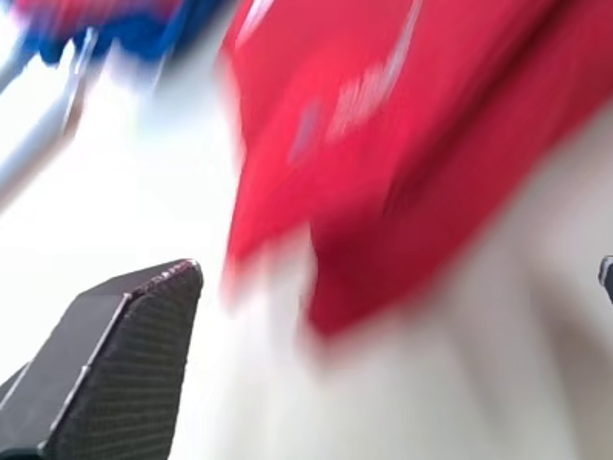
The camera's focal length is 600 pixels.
Looking at the spot at <142, 26> and the spot at <338, 408>, what sits nearer the lens is the spot at <338, 408>.
The estimated depth of the spot at <154, 93> from the camera is 39.3 cm.
From the camera, the spot at <96, 26> is more distant than the spot at <501, 266> by 20.6 cm.
The distance from the camera to the spot at <165, 399> is 8.3 cm.
The distance between the camera and the spot at <88, 397> comes out to 6.3 cm.
Measured point to point, the spot at <154, 93> and the spot at <501, 266> are 30.9 cm apart.
